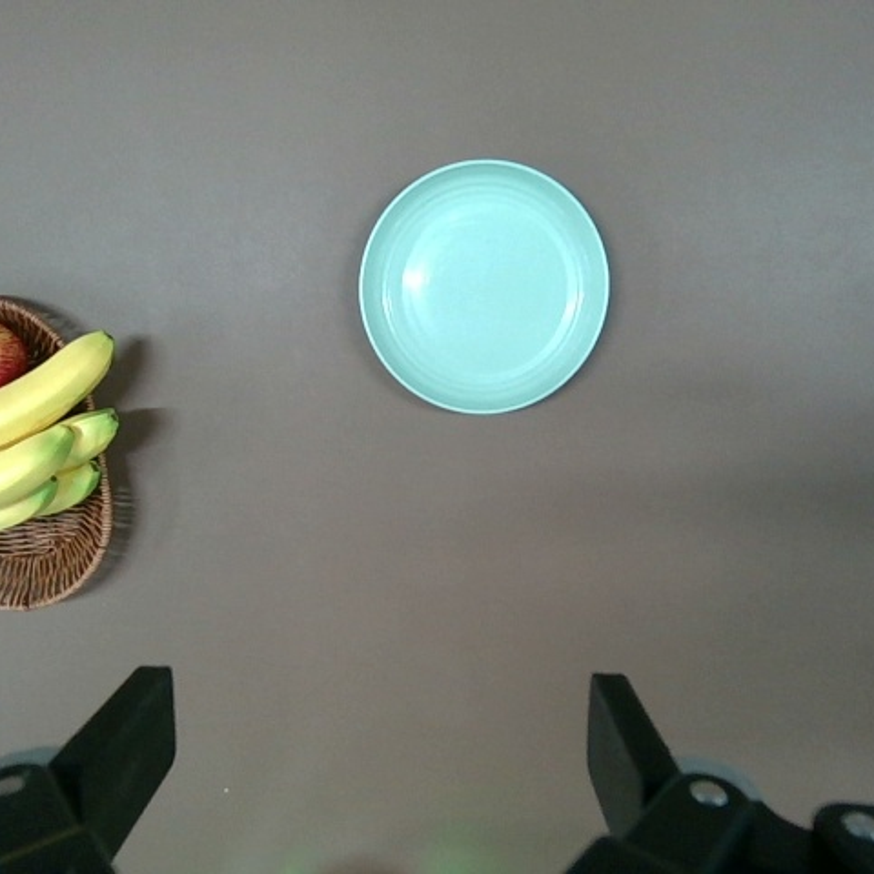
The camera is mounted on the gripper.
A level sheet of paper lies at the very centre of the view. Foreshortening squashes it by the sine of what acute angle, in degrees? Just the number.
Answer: 79
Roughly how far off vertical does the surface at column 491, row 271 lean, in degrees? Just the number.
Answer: 89
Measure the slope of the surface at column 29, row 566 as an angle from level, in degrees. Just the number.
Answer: 22
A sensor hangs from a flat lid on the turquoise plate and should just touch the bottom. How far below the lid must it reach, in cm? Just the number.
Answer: 1.4
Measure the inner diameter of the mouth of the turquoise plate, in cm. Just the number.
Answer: 18.6
